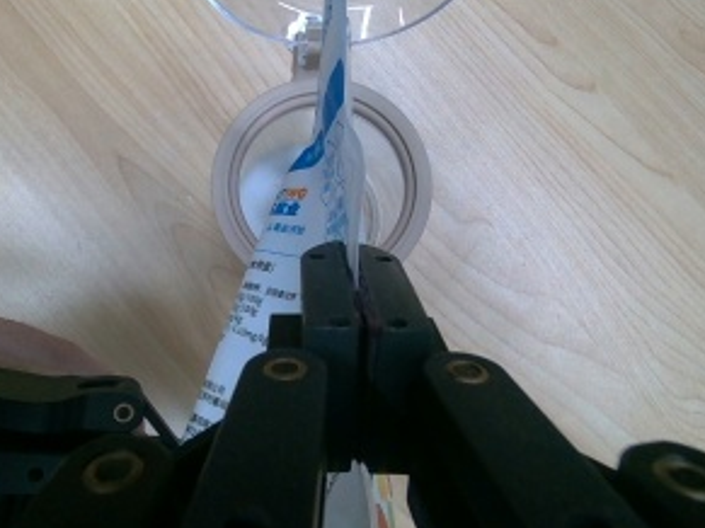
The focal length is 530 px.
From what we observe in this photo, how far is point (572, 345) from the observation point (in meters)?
0.297

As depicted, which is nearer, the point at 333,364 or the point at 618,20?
the point at 333,364

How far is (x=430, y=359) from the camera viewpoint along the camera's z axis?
0.079 metres

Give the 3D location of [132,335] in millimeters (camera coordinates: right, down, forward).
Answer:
(-115, 37, 265)

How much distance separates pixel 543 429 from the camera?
0.065 metres

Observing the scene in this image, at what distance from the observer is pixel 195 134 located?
273 millimetres

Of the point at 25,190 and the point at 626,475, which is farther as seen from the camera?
the point at 25,190

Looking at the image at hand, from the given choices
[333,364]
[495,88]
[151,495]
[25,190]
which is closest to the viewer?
[151,495]

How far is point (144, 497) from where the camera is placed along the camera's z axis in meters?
0.052

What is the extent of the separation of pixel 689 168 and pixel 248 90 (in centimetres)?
24.7

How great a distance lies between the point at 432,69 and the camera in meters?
0.292

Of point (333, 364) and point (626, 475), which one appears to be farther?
point (333, 364)

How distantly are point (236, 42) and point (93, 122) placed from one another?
8.7 cm

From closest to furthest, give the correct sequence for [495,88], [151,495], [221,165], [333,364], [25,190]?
[151,495] < [333,364] < [221,165] < [25,190] < [495,88]

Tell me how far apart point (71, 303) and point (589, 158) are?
290 millimetres

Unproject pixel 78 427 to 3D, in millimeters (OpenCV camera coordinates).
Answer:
(-57, 34, 105)

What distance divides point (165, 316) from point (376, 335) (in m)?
0.211

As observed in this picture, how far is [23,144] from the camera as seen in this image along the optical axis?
10.25 inches

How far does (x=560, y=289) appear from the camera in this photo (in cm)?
29.8

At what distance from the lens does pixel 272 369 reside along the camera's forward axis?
0.245ft

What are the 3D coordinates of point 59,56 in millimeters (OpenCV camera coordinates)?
(-155, -110, 265)

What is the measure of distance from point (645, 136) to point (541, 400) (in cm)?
15.7

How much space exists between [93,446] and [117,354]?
22.7 centimetres
